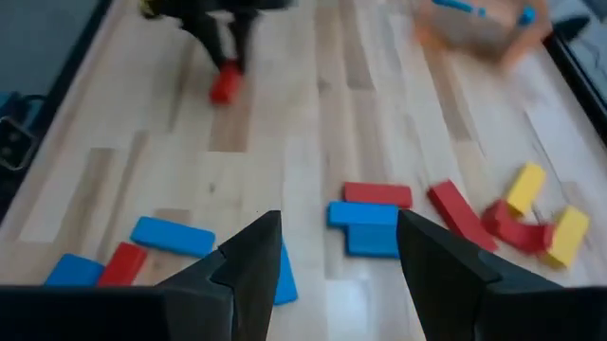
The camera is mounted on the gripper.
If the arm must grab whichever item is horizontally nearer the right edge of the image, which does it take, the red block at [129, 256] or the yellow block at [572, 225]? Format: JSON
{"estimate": "the yellow block"}

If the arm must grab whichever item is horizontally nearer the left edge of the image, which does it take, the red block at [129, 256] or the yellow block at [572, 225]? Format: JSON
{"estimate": "the red block"}

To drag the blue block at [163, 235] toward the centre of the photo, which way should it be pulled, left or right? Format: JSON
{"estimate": "right"}

